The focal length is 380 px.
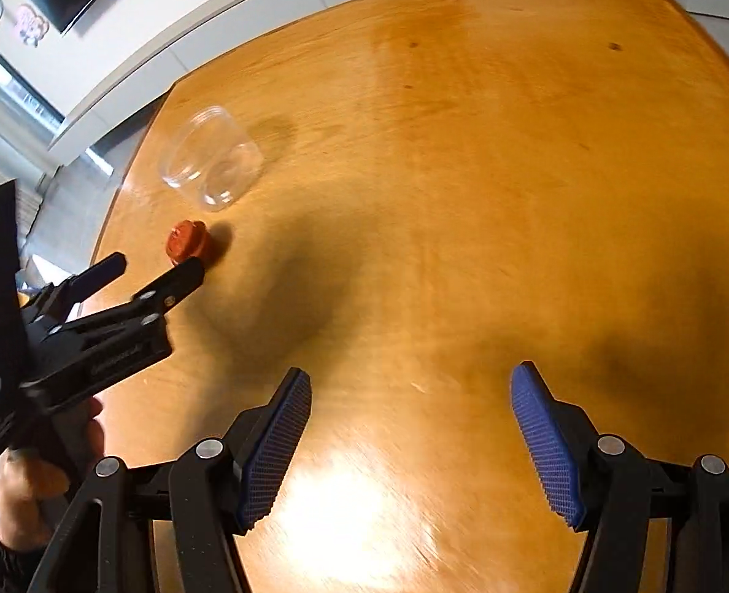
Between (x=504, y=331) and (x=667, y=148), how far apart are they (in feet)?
0.562

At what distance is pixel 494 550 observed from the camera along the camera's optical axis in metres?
0.146

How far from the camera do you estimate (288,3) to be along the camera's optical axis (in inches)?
35.13

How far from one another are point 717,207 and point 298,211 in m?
0.291

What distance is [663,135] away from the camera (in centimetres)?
17.8

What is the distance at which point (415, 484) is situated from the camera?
174mm

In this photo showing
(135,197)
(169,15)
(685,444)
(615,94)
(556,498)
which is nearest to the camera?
(556,498)

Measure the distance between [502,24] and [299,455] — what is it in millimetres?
393

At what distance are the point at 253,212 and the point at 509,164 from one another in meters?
0.197

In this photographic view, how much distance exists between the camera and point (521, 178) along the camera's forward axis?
21.0 centimetres

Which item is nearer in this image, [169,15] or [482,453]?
[482,453]

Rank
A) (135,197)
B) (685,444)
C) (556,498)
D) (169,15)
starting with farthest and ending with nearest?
(169,15)
(135,197)
(685,444)
(556,498)

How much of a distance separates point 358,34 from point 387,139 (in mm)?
193

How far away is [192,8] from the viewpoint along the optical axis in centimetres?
108.2

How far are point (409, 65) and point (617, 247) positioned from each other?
0.237 metres

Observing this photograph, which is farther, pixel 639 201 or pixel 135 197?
pixel 135 197

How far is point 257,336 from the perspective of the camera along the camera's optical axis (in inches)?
9.62

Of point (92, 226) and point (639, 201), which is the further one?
point (92, 226)

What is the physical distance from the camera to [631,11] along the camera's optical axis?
223 millimetres

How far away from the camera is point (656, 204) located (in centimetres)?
16.9

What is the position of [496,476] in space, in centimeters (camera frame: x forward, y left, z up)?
(16.0, -6.2, -8.9)

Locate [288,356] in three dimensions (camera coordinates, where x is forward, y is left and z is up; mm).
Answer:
(229, 48, -37)

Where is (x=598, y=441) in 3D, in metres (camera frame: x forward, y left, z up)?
(0.070, -0.053, -0.035)
